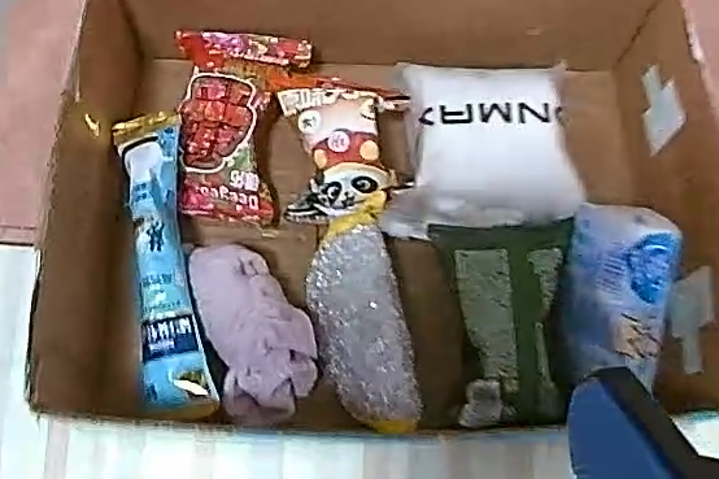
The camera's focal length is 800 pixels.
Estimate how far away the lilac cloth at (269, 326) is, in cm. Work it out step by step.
Physical size ≈ 5.1 cm
Edges: (209, 342), (307, 316)
Size in pixels = √((307 - 209)² + (342 - 316)²) = 101 px
Depth = focal length × physical size / size in pixels = 800 × 5.1 / 101 = 40.4 cm
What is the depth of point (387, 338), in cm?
38.7
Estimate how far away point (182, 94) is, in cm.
49.5
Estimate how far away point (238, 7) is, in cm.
45.9
